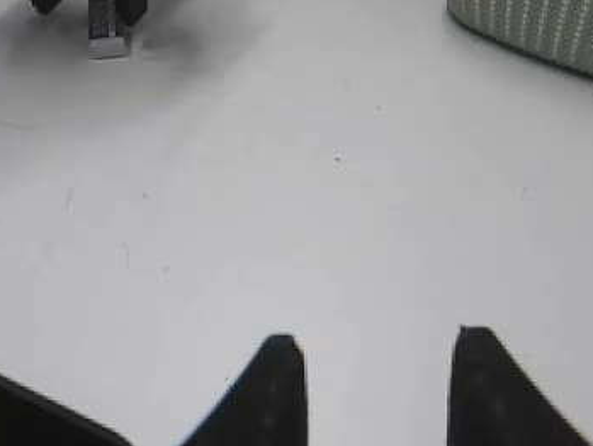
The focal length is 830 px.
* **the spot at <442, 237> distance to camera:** 40.9 cm
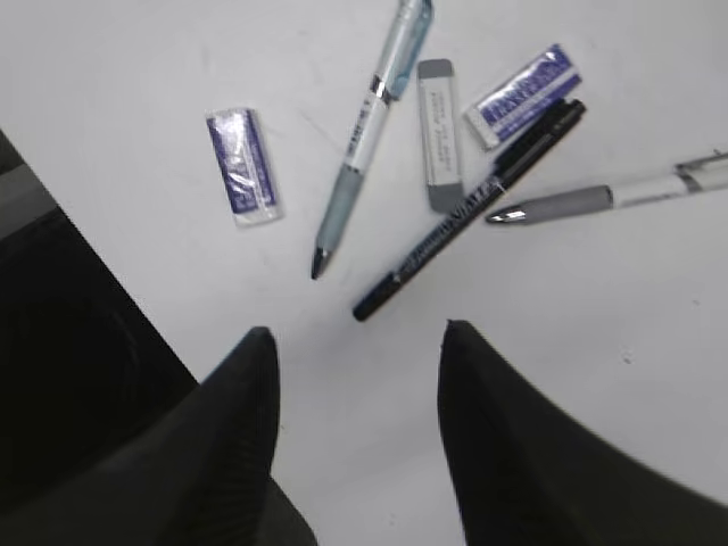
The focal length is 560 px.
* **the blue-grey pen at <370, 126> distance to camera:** 24.5 cm
